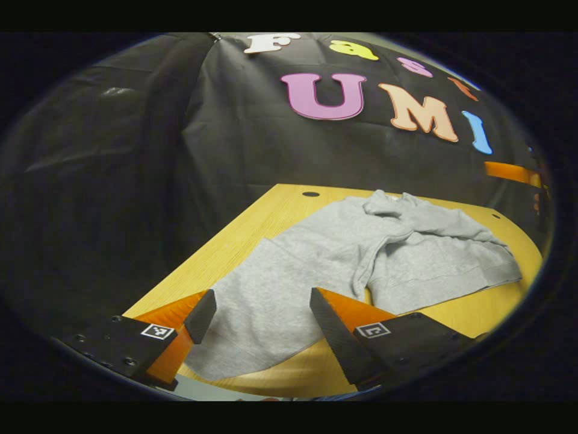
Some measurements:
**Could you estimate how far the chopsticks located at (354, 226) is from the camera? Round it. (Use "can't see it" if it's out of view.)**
can't see it

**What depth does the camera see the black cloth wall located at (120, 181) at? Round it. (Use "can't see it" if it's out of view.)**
The black cloth wall located at (120, 181) sits about 0.38 m away.

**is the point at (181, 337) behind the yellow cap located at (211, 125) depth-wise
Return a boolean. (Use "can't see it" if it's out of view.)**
can't see it

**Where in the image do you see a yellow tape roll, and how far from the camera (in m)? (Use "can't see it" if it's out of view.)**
can't see it

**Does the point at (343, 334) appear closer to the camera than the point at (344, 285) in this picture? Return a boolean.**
true

